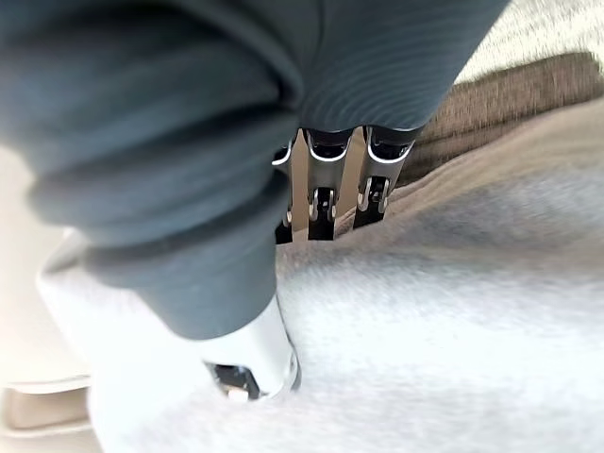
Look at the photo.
From the camera's point of view, which is nearer: the surface at 188,273 or the surface at 248,390?

the surface at 188,273

I want to know how far the surface at 363,51 is from the camera.

6.5 centimeters

I want to know how far the surface at 247,198 is from the camera.

6.4 centimeters

